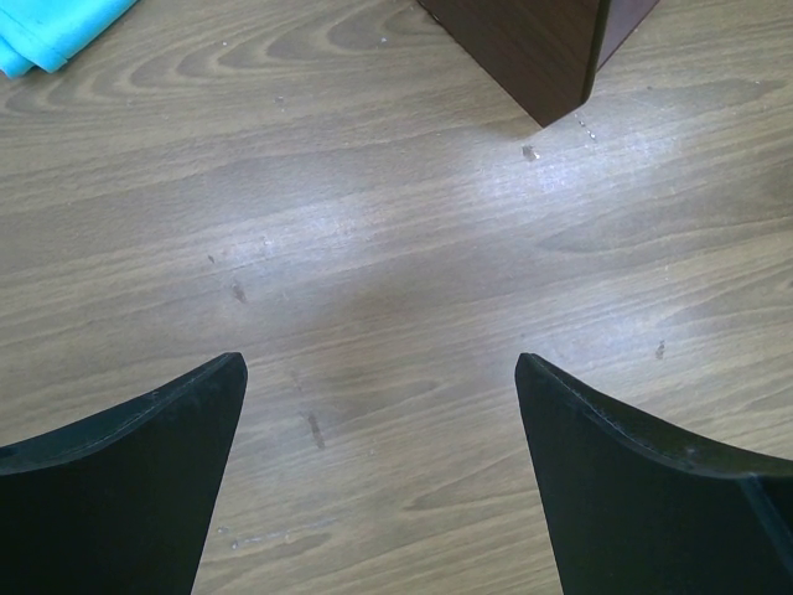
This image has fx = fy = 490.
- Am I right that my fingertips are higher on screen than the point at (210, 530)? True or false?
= true
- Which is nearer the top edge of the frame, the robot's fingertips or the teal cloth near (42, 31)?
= the teal cloth near (42, 31)
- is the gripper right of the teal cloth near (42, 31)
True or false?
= true
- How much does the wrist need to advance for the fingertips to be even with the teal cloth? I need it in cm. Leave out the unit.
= 18.3
